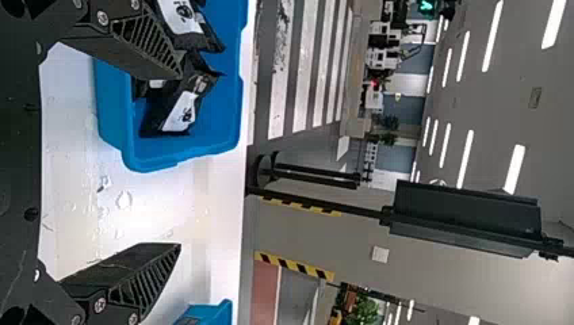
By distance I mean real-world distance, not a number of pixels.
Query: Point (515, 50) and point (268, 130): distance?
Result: It comes to 4.14 m.
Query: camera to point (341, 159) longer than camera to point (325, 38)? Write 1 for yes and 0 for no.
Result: 1
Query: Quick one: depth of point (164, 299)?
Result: The depth is 0.50 m.
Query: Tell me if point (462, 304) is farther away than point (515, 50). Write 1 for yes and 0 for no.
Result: 0
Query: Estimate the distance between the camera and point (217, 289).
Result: The depth is 0.67 m.
